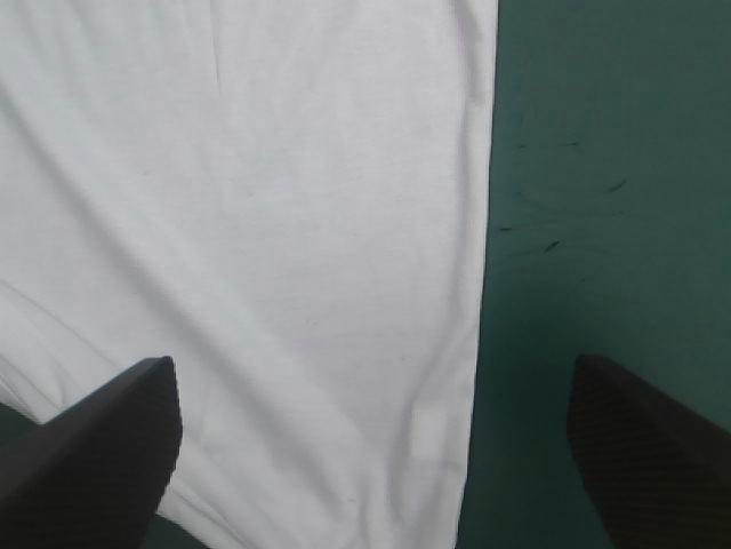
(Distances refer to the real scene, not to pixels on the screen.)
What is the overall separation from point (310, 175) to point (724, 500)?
0.203 metres

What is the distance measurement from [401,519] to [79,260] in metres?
0.194

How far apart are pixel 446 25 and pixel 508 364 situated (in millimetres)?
143

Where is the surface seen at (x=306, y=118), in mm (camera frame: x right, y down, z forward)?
(-26, -58, 254)

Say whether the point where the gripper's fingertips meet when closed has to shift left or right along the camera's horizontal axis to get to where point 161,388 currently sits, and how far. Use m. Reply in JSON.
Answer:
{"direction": "left", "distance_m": 0.041}

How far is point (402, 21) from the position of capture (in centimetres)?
24.6

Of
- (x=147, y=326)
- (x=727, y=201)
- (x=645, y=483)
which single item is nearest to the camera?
(x=645, y=483)

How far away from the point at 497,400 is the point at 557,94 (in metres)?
0.125

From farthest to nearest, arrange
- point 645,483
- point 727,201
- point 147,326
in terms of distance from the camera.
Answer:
point 147,326
point 727,201
point 645,483

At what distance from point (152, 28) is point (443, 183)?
0.167 m

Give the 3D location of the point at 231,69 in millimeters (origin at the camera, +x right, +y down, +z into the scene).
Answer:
(-63, -84, 268)

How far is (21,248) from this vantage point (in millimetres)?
290

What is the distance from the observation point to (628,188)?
0.218 metres

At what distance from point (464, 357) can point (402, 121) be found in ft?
0.335

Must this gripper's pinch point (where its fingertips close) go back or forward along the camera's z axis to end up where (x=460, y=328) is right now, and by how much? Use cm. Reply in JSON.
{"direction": "forward", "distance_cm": 10.8}

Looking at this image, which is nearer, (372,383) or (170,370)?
(170,370)

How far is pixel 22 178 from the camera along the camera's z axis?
0.964ft

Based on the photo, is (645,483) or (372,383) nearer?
(645,483)

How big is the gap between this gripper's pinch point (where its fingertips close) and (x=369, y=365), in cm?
11.7

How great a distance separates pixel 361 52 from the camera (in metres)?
0.250

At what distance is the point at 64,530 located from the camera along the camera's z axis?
0.080 m

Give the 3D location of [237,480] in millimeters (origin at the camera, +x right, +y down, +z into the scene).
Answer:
(-57, 104, 254)

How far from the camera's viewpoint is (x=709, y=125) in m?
0.212

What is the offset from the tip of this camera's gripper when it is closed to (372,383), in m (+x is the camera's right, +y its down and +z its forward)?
(0.002, 0.025, 0.116)

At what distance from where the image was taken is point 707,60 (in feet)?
0.701

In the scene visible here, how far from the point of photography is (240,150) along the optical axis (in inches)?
10.32

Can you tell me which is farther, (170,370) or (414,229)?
(414,229)
